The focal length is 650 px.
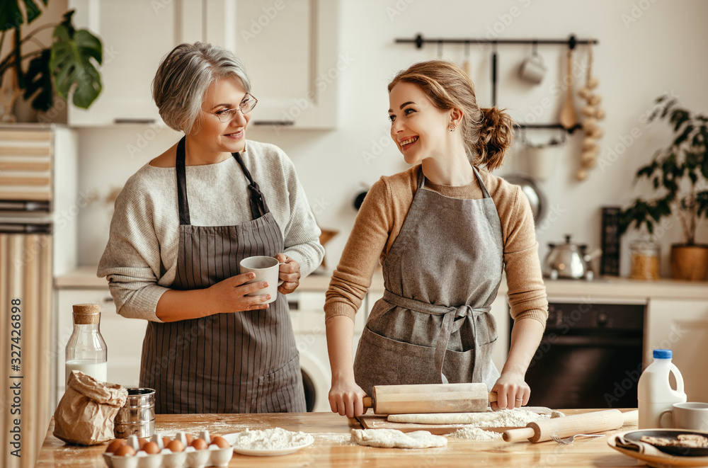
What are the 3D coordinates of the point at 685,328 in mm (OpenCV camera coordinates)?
(1414, 404, 2783)

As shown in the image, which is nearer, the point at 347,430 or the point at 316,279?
the point at 347,430

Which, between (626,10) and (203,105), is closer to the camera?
(203,105)

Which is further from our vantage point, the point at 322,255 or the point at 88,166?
the point at 88,166

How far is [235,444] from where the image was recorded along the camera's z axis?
1.09 metres

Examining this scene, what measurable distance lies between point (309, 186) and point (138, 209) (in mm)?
1893

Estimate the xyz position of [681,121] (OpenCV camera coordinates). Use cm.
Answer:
(149, -51, 298)

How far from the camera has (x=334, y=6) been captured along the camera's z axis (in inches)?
113

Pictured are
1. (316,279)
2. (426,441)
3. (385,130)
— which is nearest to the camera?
(426,441)

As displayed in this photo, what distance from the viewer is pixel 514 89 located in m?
3.28

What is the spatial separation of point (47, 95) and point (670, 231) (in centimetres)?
307

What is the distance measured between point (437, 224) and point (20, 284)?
2051mm

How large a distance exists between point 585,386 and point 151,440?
7.44 feet

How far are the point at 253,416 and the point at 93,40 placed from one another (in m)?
2.04

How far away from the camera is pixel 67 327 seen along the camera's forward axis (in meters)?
2.76

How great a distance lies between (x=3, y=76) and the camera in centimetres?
294

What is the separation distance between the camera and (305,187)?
3318mm

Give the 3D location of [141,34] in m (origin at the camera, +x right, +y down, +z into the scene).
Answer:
(-0.94, -0.88, 2.87)

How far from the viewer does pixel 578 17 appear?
3244mm

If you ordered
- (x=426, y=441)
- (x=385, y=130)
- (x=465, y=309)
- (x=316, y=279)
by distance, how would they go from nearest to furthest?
1. (x=426, y=441)
2. (x=465, y=309)
3. (x=316, y=279)
4. (x=385, y=130)

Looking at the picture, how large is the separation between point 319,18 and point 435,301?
6.10 ft

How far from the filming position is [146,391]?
1.17 m

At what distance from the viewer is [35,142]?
2680 mm
